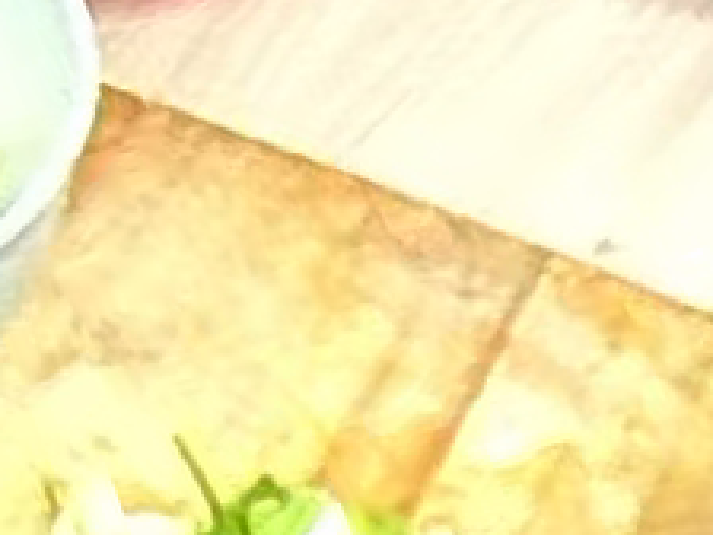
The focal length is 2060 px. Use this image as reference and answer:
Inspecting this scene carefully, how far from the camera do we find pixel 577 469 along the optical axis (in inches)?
17.71

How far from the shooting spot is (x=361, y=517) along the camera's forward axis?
1.410 feet

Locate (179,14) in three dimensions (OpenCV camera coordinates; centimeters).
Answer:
(-4.9, -7.0, 56.9)

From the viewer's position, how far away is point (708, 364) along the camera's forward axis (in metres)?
0.480

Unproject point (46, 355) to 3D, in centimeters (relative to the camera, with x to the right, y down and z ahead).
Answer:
(-6.9, 1.9, 45.2)

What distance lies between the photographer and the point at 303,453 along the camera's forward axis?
446 mm

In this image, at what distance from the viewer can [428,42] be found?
591mm

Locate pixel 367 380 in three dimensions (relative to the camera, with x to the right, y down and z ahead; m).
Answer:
(0.002, 0.025, 0.464)

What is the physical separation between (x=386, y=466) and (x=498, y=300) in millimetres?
58

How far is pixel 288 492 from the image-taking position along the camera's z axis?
16.89 inches

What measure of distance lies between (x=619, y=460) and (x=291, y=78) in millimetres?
175

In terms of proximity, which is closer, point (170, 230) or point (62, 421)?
point (62, 421)

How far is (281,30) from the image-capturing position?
0.581 meters

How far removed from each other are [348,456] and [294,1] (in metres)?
0.181

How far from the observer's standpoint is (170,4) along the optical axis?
57.0 centimetres

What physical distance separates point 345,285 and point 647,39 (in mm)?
157

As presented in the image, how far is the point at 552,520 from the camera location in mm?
441

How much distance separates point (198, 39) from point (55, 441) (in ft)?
0.551

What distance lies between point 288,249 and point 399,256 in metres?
0.026
